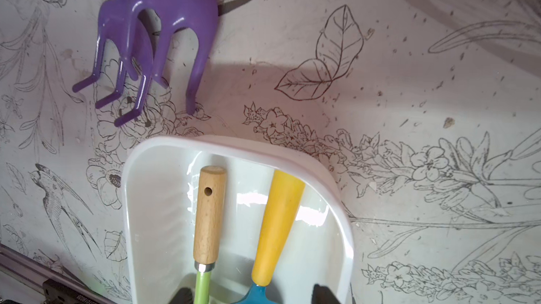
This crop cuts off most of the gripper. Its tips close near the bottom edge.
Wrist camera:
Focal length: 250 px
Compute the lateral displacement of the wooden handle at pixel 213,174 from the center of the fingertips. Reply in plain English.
The left-right offset of the wooden handle at pixel 213,174 with respect to the end effector is 3.4 centimetres to the left.
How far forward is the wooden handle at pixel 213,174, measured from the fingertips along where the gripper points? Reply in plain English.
Only counting the approach direction, the wooden handle at pixel 213,174 is forward of the fingertip plane by 11.5 centimetres.
